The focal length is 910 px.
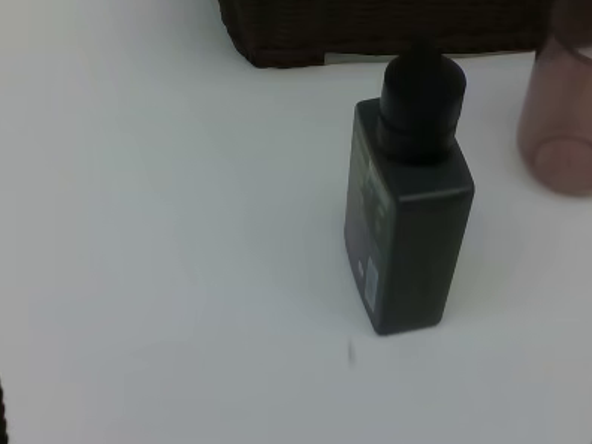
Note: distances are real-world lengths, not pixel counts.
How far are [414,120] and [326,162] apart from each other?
158 millimetres

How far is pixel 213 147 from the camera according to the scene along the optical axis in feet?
1.673

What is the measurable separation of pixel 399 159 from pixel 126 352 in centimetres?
16.2

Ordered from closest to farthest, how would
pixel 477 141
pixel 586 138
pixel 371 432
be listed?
pixel 371 432 < pixel 586 138 < pixel 477 141

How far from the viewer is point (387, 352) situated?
1.418ft

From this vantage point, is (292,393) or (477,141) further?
(477,141)

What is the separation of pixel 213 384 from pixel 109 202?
12.3cm

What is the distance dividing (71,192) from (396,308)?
190 mm

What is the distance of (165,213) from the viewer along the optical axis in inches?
18.94

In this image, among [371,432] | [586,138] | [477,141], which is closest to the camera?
[371,432]

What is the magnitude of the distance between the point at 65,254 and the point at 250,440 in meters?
0.138

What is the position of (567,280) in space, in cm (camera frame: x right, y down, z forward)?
(13.4, 2.8, 45.9)

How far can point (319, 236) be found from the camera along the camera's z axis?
472 millimetres

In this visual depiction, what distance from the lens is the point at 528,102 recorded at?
47.9 cm

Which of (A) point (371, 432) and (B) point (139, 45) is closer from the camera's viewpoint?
(A) point (371, 432)

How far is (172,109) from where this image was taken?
52.8cm

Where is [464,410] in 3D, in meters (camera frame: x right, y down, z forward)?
(0.075, 0.083, 0.415)

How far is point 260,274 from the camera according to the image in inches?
18.01

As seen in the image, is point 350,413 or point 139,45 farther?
point 139,45

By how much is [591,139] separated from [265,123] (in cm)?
17.8

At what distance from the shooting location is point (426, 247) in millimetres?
382

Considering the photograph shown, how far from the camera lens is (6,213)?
18.87 inches

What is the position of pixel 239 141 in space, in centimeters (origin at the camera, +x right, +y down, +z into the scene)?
(-3.2, -4.6, 51.3)
